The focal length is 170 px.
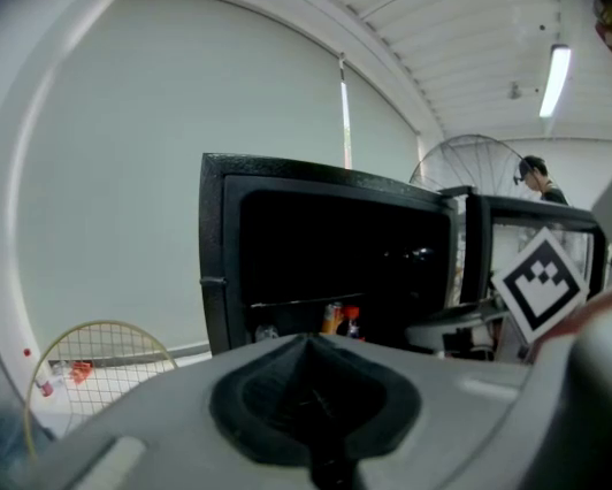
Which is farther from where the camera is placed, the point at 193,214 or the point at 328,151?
the point at 328,151

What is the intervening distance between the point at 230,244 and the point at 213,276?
0.033 meters

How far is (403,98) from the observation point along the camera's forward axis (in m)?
1.605

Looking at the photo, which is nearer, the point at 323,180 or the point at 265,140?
the point at 323,180

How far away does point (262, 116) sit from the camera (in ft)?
2.516

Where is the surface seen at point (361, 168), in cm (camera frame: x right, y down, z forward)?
(43.4, -59.4, 126.4)

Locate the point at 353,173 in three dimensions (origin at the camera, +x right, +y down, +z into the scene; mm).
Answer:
(51, -77, 176)

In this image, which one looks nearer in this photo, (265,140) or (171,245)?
(171,245)

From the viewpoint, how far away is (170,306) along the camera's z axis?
1.902ft

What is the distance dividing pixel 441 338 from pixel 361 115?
1698 millimetres

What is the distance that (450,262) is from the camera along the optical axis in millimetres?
248

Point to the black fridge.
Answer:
[329,245]

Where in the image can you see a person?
(535, 176)

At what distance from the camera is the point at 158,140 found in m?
0.505

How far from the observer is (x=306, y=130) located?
36.89 inches

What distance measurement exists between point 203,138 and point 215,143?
0.059m

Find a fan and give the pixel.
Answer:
(468, 165)

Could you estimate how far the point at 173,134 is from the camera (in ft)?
1.756

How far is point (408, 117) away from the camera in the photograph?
74.90 inches

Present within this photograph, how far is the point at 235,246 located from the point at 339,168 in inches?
5.08
